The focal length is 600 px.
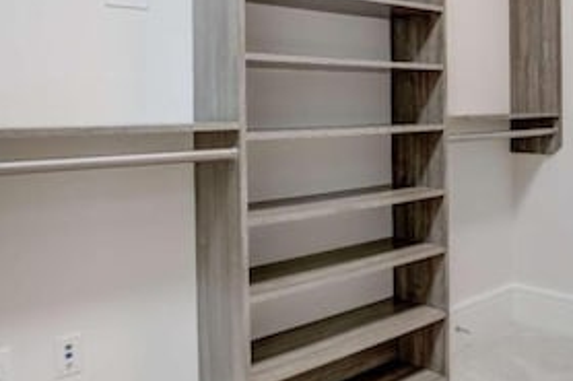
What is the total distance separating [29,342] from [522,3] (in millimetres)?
2299

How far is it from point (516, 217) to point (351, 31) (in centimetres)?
132

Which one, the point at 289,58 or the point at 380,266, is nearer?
the point at 289,58

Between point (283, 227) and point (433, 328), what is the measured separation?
0.68 m

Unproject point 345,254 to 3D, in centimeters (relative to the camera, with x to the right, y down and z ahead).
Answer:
(22, 22, 217)

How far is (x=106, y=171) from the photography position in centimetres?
178

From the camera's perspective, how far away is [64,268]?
5.78ft

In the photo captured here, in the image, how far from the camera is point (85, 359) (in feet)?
5.98

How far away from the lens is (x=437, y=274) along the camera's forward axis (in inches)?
86.2

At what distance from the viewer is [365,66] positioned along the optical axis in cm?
186

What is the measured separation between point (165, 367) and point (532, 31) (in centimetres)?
203

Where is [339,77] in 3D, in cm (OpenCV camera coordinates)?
(20, -42, 221)

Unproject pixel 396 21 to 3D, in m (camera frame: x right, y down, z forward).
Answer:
(0.43, -0.66, 2.26)

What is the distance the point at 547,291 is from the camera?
8.94 ft

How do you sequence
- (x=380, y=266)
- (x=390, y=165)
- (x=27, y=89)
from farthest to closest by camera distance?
(x=390, y=165), (x=380, y=266), (x=27, y=89)

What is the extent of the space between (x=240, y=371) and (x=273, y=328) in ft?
1.35

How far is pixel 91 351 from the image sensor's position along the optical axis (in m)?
1.83

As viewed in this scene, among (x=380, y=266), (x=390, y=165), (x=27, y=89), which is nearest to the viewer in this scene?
(x=27, y=89)

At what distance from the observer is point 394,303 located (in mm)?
2347

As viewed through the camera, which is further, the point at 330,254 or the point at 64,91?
the point at 330,254

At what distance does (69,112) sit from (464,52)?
5.35 feet

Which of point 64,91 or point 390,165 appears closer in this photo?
point 64,91

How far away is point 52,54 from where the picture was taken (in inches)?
65.8
